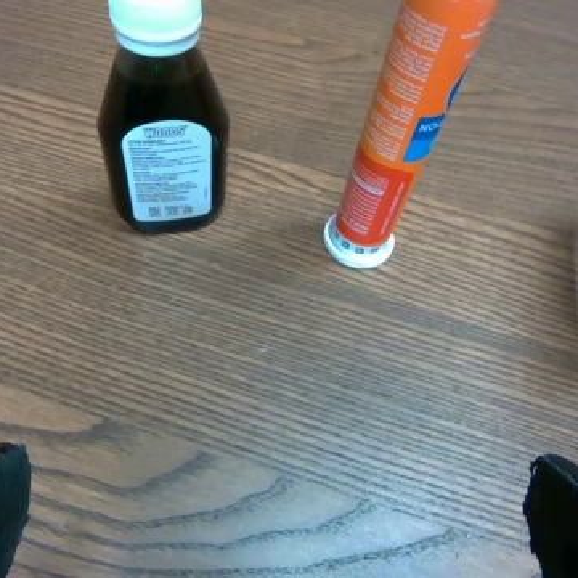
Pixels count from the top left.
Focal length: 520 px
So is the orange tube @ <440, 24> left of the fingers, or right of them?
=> Right.
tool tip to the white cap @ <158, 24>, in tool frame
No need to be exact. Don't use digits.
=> Left by four centimetres, up by eight centimetres, forward by twelve centimetres.
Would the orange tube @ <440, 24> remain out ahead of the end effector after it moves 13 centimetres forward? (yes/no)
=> No.
